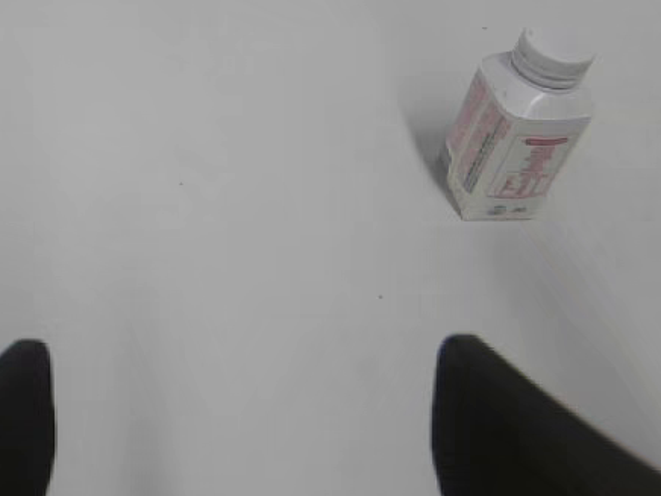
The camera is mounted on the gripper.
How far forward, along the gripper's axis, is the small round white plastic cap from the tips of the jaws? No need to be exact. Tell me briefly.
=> The small round white plastic cap is 22 cm ahead.
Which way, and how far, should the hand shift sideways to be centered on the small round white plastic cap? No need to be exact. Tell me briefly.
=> Just about 14 cm right.
